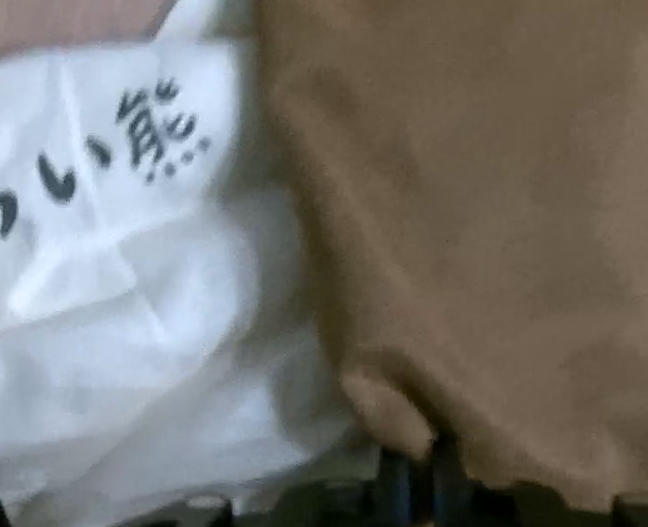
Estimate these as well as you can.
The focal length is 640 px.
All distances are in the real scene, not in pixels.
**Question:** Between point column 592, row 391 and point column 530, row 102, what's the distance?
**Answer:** 9 cm

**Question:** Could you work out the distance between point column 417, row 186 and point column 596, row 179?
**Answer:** 6 cm

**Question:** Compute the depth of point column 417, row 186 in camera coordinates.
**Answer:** 17 cm

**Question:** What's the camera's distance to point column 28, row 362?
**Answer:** 15 cm

